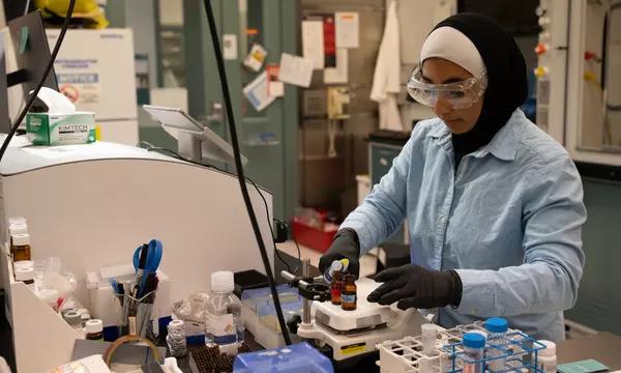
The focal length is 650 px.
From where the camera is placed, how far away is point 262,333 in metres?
1.39

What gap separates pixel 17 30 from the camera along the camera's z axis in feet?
6.93

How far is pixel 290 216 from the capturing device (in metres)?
5.39

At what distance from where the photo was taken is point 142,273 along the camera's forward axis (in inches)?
52.9

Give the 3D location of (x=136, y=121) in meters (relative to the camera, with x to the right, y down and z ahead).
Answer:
(-1.02, -0.38, 3.78)

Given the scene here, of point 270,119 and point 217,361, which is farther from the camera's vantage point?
point 270,119

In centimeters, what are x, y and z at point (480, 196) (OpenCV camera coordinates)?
(41, 2, 157)

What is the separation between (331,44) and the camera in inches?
212

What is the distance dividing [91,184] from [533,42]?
290 centimetres

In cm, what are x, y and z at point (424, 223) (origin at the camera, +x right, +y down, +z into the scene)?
(30, 10, 172)

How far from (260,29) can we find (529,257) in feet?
13.3

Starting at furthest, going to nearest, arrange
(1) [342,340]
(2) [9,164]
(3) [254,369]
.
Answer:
(2) [9,164], (1) [342,340], (3) [254,369]

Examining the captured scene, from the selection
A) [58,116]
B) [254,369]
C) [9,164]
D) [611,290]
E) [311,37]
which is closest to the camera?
[254,369]

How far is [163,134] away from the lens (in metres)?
4.73

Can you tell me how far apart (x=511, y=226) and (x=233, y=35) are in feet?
12.6

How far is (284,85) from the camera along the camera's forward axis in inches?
206

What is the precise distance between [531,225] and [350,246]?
439 millimetres

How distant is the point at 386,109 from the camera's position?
16.5 ft

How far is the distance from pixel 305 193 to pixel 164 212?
12.8 ft

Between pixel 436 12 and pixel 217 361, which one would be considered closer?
pixel 217 361

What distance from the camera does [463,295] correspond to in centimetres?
134

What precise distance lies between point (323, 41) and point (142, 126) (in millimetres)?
1647

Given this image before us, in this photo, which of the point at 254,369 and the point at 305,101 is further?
the point at 305,101
